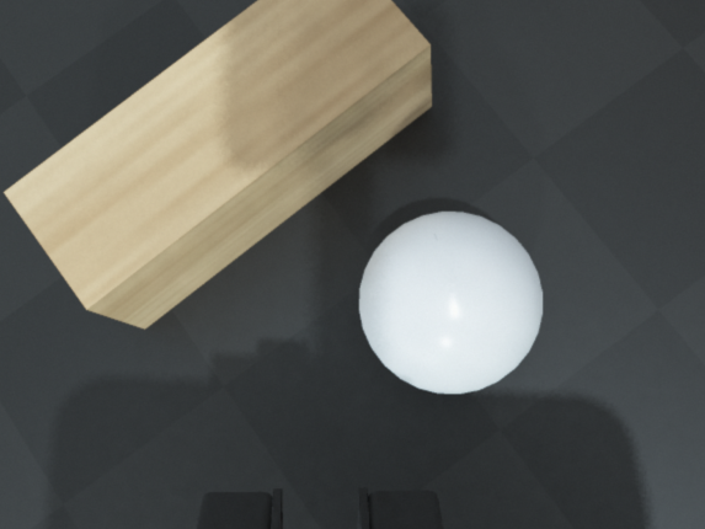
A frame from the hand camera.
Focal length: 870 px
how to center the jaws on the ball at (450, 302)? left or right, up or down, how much 2.6 cm right / 1.0 cm up
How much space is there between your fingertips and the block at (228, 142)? 8.7 cm
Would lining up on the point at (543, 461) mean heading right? yes
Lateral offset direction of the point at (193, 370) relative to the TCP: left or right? left
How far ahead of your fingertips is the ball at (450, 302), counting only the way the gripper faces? 5.0 cm
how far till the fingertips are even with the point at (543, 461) 6.0 cm
